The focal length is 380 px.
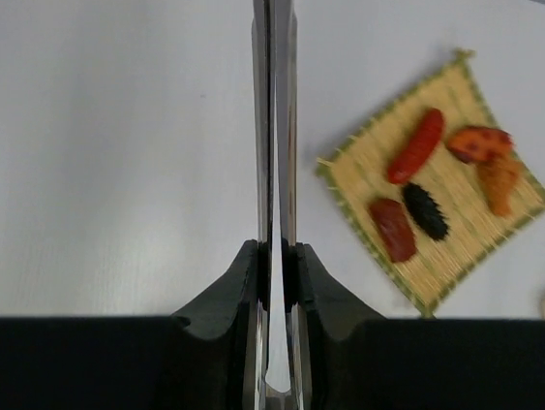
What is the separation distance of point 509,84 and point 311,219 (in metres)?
0.284

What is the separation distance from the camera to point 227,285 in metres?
0.098

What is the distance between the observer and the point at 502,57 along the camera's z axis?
1.386ft

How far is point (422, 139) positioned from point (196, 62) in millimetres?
242

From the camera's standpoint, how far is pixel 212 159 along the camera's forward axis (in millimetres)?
377

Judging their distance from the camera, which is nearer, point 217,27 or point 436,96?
point 217,27

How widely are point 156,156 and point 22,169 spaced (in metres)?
0.119

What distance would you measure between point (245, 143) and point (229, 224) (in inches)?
3.24

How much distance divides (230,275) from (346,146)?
0.303m

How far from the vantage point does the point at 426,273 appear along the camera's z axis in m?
0.410

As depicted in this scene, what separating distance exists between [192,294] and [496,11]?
0.461 metres

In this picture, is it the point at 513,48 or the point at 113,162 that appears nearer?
the point at 113,162

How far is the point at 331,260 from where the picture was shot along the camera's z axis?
401mm

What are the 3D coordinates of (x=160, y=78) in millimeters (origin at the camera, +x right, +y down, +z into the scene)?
(-108, -122, 366)

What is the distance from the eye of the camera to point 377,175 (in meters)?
0.400

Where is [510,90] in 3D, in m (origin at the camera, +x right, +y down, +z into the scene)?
(0.279, -0.134, 0.426)

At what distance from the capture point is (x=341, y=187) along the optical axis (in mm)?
387

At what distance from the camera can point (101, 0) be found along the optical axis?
0.355 metres

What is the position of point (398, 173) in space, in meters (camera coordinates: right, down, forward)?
(0.130, -0.032, 0.384)

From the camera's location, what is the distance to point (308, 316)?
79 millimetres

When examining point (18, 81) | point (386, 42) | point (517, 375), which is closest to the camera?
point (517, 375)

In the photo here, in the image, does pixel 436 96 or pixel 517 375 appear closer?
pixel 517 375

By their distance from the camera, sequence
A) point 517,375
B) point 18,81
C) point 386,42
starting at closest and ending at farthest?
point 517,375 < point 18,81 < point 386,42
